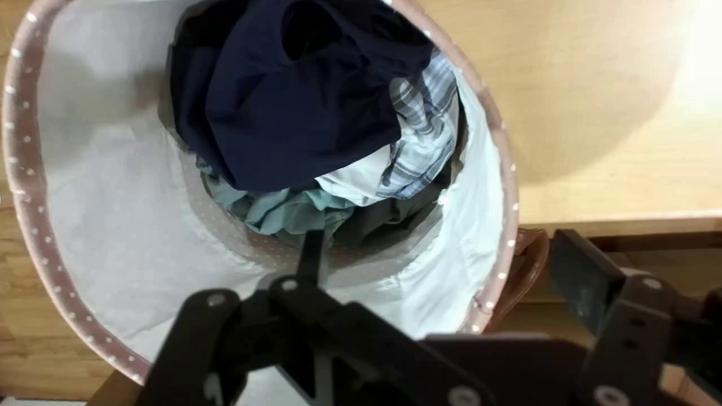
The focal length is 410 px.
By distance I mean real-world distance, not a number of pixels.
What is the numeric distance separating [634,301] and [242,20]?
26.1cm

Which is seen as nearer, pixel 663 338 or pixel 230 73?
pixel 663 338

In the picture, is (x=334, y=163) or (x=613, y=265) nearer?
(x=613, y=265)

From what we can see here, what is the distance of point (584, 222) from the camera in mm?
738

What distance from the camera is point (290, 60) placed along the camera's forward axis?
28.2 cm

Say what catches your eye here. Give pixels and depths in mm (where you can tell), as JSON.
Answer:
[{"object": "dark cloth", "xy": [386, 217]}, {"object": "clothes", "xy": [306, 128], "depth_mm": 324}, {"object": "blue-and-white plaid cloth", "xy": [425, 148], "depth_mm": 390}, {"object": "navy garment", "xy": [282, 107], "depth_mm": 312}, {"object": "greenish cloth", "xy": [282, 211]}]

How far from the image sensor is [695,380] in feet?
0.377

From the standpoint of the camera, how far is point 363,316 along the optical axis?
94 mm

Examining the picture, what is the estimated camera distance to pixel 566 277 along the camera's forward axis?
0.489ft

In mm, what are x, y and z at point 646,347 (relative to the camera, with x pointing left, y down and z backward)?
(-57, 29, -84)

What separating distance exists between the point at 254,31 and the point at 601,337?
0.845ft

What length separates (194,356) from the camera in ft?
0.287

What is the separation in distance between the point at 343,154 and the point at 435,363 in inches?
11.03

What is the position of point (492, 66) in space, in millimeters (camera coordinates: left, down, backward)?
(-204, -216, -652)

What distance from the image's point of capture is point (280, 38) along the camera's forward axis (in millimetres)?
271

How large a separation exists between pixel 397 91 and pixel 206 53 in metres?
0.149

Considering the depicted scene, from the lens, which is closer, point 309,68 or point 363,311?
point 363,311

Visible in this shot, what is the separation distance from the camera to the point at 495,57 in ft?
2.119
